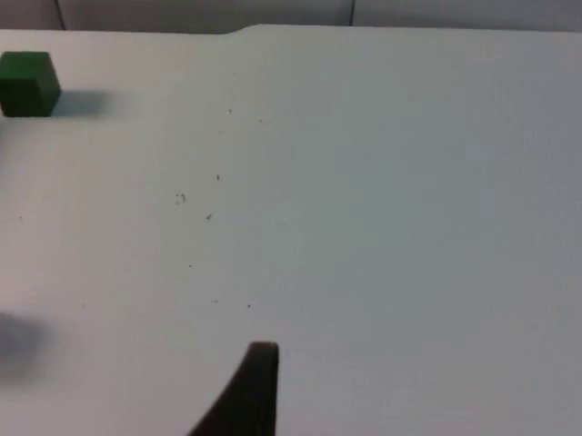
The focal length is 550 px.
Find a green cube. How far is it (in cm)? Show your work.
Location: (27, 84)
Opposite edges: (30, 51), (30, 116)
Apparent size = 116 - 51 = 65 px
Real size ≈ 7.0 cm
Depth = focal length * real size / apparent size = 550 * 7.0 / 65 = 59.2 cm
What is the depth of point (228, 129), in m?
0.60
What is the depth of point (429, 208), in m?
0.53
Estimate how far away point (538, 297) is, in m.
0.47
